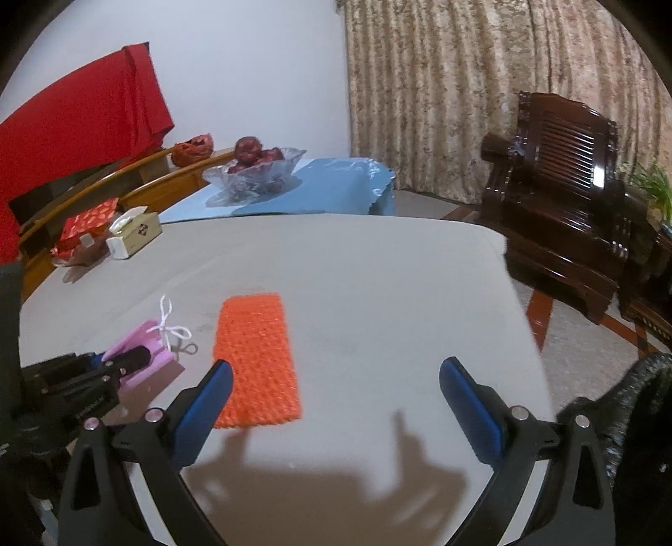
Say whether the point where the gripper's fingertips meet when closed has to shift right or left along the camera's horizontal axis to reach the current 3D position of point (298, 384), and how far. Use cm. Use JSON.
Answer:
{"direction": "left", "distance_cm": 2.9}

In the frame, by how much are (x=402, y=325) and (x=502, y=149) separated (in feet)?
3.507

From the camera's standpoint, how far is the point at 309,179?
0.668 metres

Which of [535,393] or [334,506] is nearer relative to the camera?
[334,506]

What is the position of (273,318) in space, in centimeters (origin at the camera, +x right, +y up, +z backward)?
(-5.6, -2.9, -22.4)

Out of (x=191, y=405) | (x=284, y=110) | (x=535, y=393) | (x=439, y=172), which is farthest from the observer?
(x=439, y=172)

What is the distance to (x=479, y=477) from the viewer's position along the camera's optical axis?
109 millimetres

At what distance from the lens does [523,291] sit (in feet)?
3.089

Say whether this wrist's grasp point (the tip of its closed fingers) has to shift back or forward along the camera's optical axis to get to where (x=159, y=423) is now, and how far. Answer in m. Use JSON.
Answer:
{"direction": "back", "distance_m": 0.071}

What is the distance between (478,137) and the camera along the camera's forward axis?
4.816 feet

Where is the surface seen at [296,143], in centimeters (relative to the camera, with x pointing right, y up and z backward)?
(-32.2, 114.8, -183.8)

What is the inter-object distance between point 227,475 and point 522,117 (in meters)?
1.872

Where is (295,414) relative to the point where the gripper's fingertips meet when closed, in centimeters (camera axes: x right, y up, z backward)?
(-2.8, -4.8, -2.6)

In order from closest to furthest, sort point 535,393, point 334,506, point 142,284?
1. point 334,506
2. point 535,393
3. point 142,284

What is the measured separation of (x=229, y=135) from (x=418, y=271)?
170.9 centimetres

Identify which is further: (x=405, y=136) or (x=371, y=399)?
(x=405, y=136)

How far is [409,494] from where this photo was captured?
111 mm

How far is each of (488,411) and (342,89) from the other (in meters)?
2.631

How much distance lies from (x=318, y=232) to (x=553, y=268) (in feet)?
3.513

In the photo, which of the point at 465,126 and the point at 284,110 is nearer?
the point at 465,126

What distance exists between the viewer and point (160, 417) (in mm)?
60

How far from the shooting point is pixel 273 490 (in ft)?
0.389

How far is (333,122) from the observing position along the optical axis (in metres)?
2.001

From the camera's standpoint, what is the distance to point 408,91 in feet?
5.240

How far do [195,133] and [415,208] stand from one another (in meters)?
1.601

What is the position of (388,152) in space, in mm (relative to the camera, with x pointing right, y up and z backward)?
(468, 1193, -2052)

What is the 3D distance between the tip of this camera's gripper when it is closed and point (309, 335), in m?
0.098
